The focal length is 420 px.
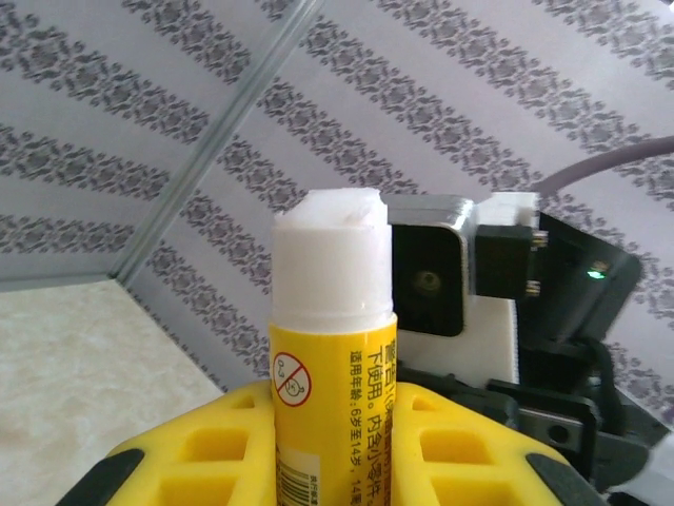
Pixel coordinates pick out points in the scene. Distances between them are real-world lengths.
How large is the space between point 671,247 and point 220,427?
0.763 m

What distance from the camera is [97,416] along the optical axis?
54.3 centimetres

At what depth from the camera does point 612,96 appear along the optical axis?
62.8 centimetres

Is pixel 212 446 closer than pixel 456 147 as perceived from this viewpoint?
Yes

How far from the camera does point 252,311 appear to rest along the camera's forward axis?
81.1cm

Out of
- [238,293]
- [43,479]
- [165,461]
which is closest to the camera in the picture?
[165,461]

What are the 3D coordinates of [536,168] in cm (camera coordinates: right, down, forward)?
(33.3, -14.2, 66.3)

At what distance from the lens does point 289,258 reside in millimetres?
75

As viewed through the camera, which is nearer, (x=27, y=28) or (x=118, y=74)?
(x=27, y=28)

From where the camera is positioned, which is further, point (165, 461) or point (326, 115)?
point (326, 115)

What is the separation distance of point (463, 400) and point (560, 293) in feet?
0.289

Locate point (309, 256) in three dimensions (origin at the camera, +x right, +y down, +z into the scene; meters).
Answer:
(-0.004, 0.000, 0.072)

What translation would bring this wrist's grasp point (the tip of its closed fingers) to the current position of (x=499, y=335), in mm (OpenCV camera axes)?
(59, -7, 51)

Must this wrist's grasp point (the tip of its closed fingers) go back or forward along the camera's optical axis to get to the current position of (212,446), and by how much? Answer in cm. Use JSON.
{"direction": "back", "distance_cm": 2.0}

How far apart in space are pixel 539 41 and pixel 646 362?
0.529 metres

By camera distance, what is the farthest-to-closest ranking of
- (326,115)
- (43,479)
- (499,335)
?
(326,115)
(43,479)
(499,335)

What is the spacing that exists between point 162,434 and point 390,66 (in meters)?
0.760

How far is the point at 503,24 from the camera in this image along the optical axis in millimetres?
669

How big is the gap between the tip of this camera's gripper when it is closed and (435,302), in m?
0.059

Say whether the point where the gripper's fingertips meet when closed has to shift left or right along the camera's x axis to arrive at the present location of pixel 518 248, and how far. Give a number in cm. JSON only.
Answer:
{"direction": "right", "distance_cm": 5.4}

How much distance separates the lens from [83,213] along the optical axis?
27.49 inches

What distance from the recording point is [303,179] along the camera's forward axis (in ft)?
2.544

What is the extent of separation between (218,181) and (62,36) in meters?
0.368

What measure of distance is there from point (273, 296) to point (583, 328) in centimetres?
19.2

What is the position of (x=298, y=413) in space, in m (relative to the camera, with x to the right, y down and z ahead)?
(-0.006, 0.028, 0.075)

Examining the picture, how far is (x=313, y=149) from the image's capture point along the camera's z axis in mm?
768

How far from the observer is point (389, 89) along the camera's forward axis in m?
0.726
